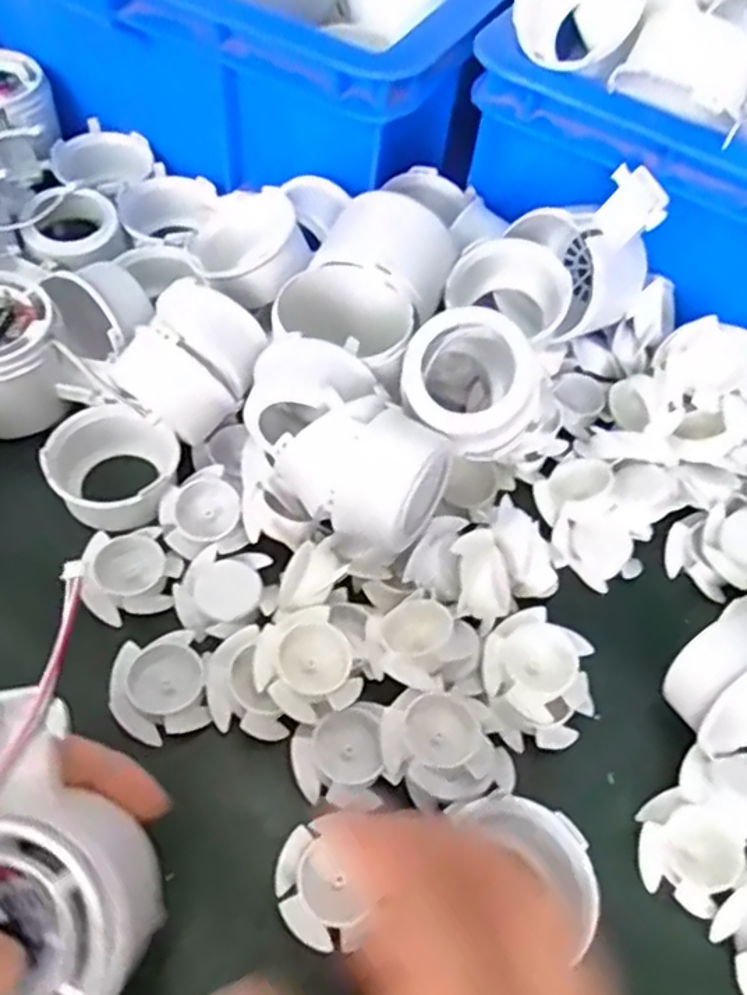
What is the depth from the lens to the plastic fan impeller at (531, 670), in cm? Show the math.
Opposite edges: (542, 607), (542, 749)
True span parallel to the image plane ≈ 5.5 cm
Span in the image = 749 - 607 = 142 px
Focal length ≈ 780 px
Distance = focal length * true span / span in the image = 780 * 5.5 / 142 = 30.2 cm
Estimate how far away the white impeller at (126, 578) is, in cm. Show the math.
Opposite edges: (82, 566), (183, 566)
True span parallel to the image plane ≈ 4.1 cm
Span in the image = 183 - 82 = 101 px
Distance = focal length * true span / span in the image = 780 * 4.1 / 101 = 31.7 cm
